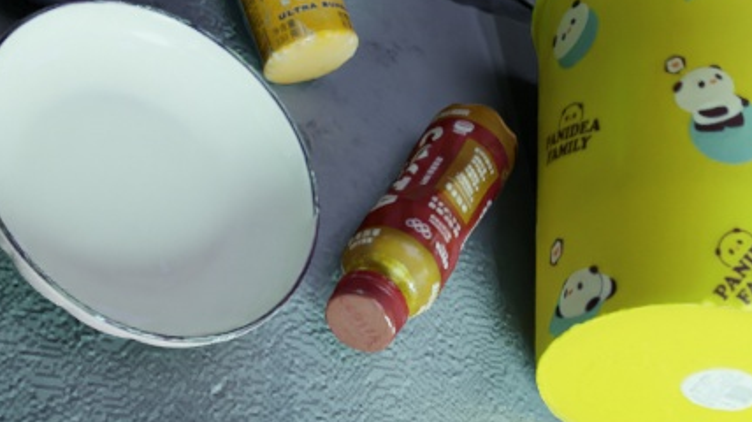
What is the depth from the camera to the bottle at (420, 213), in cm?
90.2
